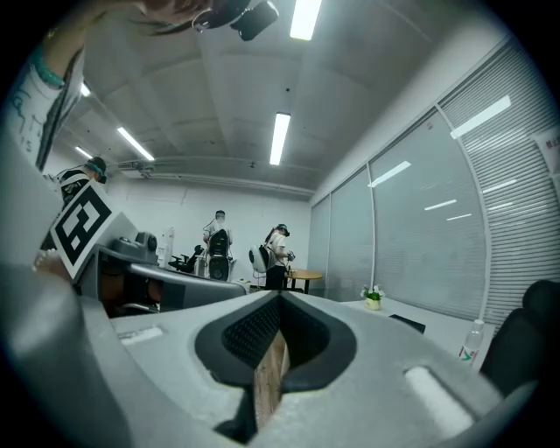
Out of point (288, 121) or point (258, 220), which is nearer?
point (288, 121)

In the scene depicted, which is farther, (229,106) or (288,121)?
(229,106)

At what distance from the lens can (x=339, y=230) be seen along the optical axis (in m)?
2.221

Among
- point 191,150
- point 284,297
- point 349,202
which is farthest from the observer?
point 191,150

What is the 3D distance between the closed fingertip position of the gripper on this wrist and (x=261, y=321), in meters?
0.034

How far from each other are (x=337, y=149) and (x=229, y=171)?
3.125 m

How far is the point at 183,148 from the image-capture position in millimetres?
3211

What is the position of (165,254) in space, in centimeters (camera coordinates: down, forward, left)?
(79.2, 293.0, 317.8)

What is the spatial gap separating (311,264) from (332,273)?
1.024 meters

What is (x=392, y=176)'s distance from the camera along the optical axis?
118.3 cm

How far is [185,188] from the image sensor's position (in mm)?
3611

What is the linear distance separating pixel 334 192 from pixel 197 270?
374.2cm

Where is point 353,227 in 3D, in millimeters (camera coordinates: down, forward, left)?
(36, 1851, -1110)

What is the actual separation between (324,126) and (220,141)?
2710 millimetres

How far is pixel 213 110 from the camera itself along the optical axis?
219.2cm

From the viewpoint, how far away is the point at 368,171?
1.571m

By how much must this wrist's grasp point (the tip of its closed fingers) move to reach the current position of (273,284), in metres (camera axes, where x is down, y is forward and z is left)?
(0.851, 1.804, 0.104)

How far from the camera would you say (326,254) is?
257.7 cm

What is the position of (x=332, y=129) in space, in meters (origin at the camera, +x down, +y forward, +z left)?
(-2.165, 2.456, -1.169)

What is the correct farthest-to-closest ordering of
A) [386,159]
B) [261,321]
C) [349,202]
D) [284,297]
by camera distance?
[349,202] > [386,159] > [284,297] > [261,321]

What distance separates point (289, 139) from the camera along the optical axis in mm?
2947

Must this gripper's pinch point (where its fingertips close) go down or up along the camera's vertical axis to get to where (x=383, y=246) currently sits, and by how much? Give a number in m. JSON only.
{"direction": "down", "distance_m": 0.179}

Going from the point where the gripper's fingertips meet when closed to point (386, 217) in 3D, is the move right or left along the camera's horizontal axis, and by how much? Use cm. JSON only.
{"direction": "right", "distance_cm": 120.2}

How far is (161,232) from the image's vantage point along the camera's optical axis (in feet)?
10.713

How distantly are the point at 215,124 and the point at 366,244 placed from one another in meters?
3.963

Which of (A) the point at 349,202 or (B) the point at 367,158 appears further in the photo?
(A) the point at 349,202

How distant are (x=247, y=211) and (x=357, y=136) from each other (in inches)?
126.52
